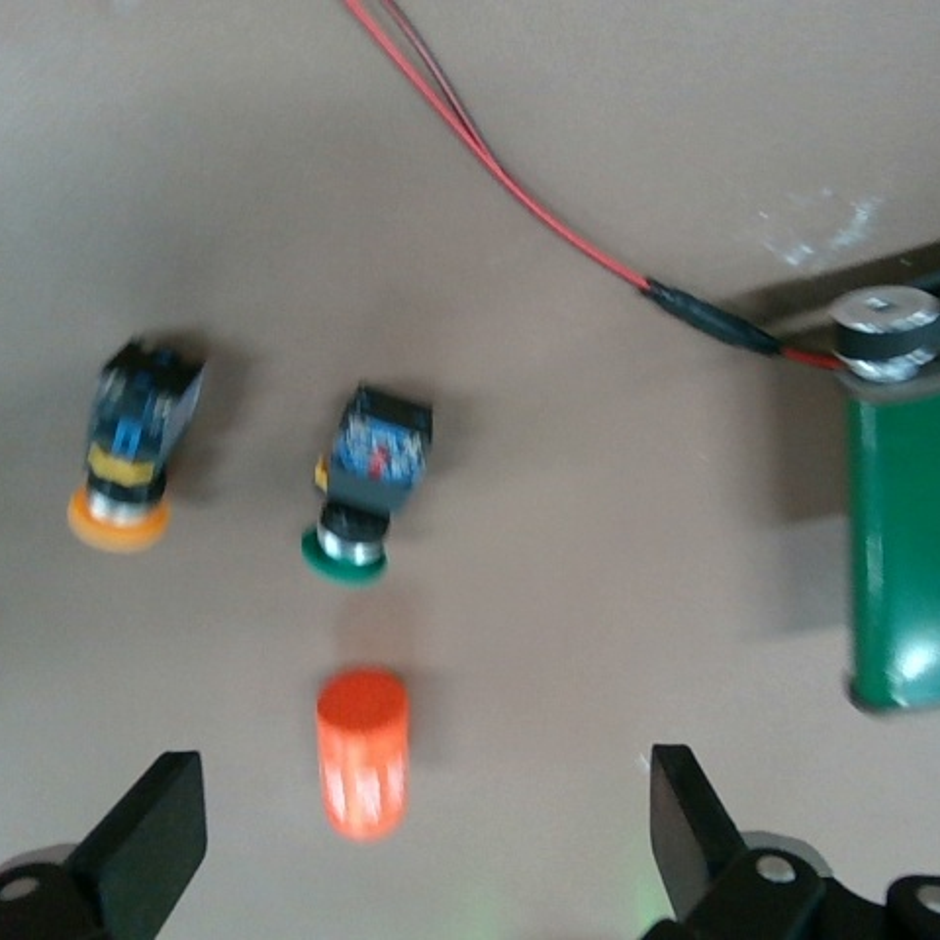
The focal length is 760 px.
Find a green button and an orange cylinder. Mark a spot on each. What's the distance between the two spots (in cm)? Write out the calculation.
Green button: at (367, 488), depth ≈ 30.1 cm
Orange cylinder: at (361, 752), depth ≈ 36.4 cm
Offset across the image ≈ 12.9 cm
Depth offset = 36.4 − 30.1 = 6.3 cm
Distance = √(offset across the image² + depth offset²) = √(12.9² + 6.3²) = 14.4 cm
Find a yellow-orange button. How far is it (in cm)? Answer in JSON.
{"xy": [134, 457], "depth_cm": 28.4}
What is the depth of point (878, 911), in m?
0.102
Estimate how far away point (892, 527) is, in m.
0.262
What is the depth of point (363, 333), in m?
0.297
